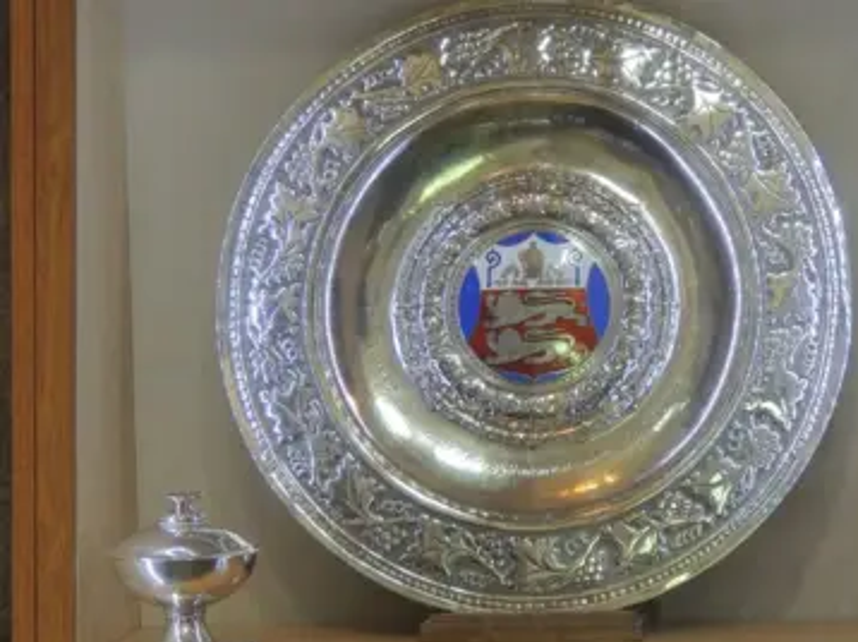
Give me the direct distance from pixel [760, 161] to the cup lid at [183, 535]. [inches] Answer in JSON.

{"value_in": 22.5}

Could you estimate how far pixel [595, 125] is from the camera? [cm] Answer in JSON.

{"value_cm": 217.7}

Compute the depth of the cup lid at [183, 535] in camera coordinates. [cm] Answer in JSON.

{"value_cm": 200.7}

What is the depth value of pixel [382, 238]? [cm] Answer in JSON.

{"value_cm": 217.5}

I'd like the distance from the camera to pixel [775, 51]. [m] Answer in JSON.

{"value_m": 2.154}

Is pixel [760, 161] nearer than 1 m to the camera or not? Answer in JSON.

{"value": false}

